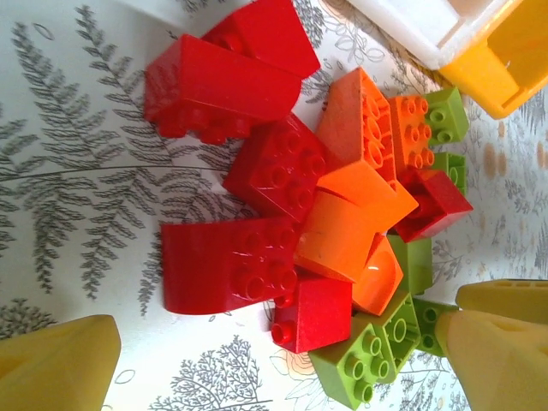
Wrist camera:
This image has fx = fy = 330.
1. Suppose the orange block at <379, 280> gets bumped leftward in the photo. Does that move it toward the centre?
Yes.
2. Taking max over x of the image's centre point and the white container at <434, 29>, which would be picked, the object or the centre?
The object.
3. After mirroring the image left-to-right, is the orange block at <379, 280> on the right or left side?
Left.
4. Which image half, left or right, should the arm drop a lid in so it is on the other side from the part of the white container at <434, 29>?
Left.
